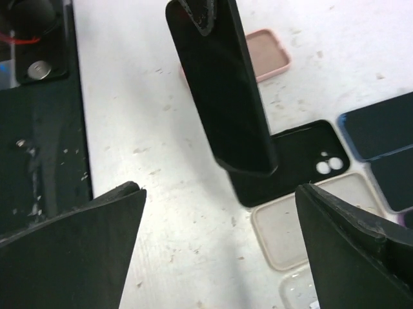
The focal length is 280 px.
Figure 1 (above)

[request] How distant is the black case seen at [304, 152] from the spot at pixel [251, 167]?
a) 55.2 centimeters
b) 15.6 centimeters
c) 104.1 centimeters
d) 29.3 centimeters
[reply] b)
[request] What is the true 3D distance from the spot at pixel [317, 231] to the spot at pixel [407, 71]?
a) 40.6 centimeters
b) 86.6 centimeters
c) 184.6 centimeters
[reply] a)
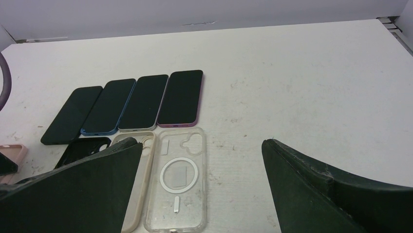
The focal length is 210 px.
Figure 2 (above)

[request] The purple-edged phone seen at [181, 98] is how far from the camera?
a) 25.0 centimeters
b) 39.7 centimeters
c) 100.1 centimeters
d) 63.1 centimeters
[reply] b)
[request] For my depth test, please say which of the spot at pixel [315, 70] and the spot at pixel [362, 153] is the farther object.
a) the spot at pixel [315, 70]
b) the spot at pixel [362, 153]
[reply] a)
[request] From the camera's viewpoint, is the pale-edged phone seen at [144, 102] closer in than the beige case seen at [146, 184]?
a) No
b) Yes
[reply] a)
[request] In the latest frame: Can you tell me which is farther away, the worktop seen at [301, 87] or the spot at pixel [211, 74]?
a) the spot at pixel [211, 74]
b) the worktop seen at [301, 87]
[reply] a)
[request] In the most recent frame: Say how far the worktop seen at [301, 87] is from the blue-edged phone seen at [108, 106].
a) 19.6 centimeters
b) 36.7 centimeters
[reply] b)
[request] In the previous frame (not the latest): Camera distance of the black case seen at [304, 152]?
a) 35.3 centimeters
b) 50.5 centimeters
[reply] a)
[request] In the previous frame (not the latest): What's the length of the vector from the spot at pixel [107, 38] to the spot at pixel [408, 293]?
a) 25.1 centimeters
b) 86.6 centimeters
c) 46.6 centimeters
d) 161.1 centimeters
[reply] c)
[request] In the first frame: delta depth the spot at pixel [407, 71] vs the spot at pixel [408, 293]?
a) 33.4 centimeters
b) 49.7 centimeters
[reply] a)
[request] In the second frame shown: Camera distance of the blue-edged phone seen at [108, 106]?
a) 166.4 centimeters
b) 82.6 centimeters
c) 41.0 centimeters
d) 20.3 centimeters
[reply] c)
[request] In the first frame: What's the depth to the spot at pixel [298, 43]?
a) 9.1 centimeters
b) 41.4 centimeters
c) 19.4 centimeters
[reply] b)
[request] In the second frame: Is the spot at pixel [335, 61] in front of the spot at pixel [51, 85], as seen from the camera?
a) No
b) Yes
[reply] b)
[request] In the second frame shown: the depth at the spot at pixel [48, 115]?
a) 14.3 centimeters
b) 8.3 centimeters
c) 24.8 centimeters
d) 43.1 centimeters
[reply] d)
